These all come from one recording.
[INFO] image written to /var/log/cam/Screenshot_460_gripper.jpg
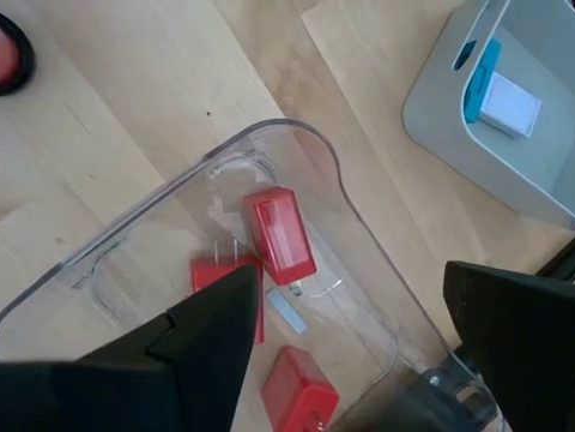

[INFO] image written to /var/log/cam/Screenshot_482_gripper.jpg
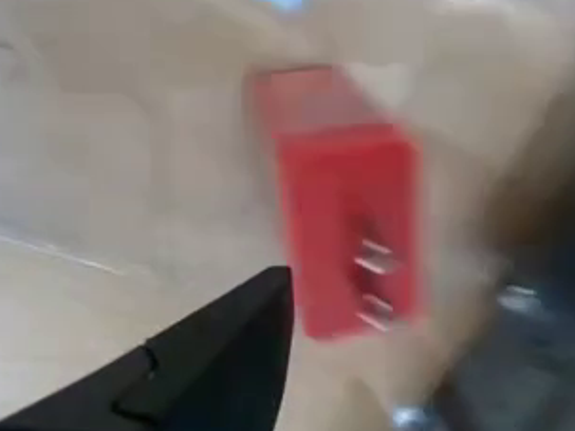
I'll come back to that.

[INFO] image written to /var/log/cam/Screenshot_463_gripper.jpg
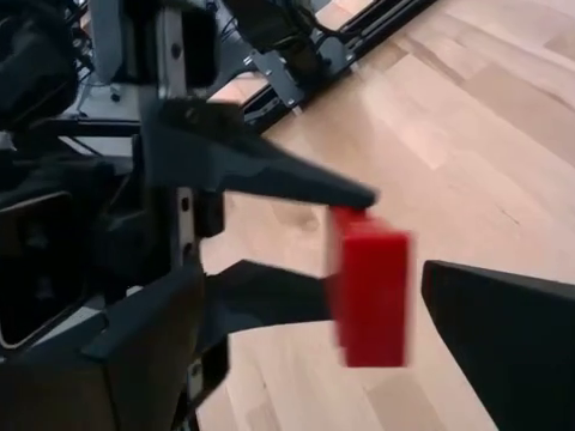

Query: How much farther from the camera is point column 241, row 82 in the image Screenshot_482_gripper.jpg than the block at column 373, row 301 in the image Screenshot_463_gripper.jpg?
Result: 7.4 cm.
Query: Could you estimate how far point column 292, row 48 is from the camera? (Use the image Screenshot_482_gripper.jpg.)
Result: 16.9 cm.
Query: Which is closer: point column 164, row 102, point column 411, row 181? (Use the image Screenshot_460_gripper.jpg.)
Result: Point column 164, row 102.
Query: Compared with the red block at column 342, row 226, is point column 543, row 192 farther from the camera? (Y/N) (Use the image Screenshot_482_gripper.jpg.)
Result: Y.
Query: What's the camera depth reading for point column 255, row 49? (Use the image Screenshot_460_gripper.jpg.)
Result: 26.7 cm.
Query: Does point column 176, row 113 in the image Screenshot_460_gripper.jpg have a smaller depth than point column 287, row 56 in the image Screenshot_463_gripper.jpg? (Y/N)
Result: Y.
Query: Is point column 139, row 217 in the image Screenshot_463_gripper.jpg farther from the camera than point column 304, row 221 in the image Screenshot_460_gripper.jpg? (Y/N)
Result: N.
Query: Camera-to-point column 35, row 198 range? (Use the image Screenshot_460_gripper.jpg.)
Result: 24.7 cm.
